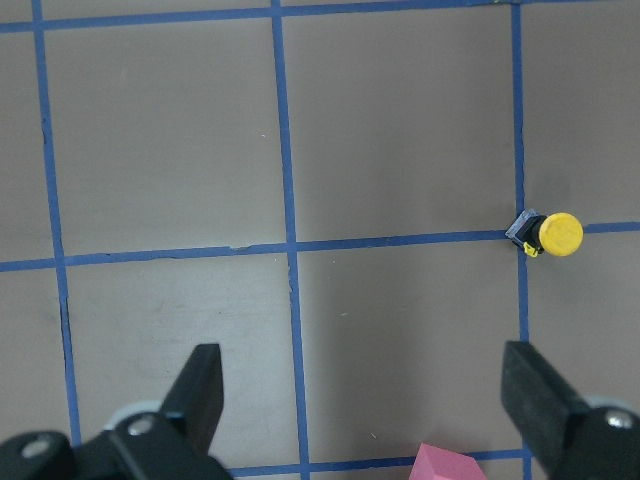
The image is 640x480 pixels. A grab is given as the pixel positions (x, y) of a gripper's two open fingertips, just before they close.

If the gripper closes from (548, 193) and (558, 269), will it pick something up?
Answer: Yes

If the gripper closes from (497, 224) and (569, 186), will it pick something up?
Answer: No

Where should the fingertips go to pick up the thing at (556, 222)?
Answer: [[541, 263], [550, 202]]

